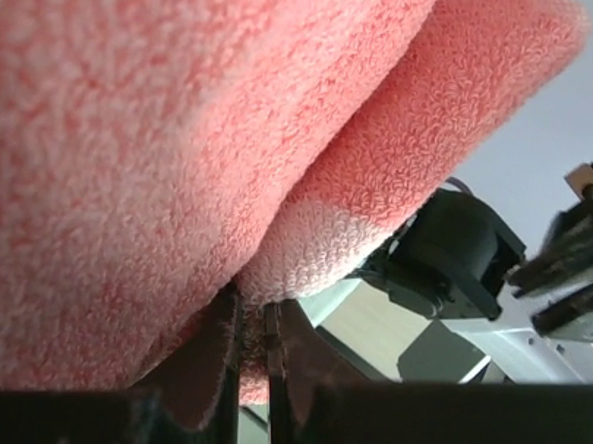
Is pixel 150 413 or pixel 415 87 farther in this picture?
pixel 415 87

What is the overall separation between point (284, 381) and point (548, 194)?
0.683m

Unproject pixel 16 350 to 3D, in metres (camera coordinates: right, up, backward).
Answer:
(-0.040, -0.018, -0.079)

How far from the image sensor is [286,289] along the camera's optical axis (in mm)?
134

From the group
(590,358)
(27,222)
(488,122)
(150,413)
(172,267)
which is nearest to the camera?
(150,413)

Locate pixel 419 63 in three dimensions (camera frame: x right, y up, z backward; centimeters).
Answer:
(2.7, 3.5, -12.8)

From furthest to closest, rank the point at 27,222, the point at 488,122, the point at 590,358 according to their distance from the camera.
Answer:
the point at 590,358 > the point at 488,122 > the point at 27,222

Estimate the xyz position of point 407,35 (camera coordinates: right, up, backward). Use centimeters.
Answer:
(2.3, 3.9, -12.0)

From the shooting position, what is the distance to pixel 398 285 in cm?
40.4

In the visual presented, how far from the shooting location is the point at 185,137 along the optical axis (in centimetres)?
8.5

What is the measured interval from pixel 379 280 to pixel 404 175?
0.965 feet

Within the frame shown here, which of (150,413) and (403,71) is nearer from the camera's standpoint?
(150,413)

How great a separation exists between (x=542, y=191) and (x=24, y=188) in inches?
27.88

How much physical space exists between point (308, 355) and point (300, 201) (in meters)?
0.049

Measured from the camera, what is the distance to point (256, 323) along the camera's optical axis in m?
0.134

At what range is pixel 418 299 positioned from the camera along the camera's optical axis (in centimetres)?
40.8

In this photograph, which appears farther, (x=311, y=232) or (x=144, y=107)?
(x=311, y=232)

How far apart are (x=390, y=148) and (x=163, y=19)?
73 mm

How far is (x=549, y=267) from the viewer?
154 millimetres

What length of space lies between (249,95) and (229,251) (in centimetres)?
3.7

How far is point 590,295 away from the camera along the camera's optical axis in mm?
134

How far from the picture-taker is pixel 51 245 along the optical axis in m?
0.073

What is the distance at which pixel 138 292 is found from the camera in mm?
97
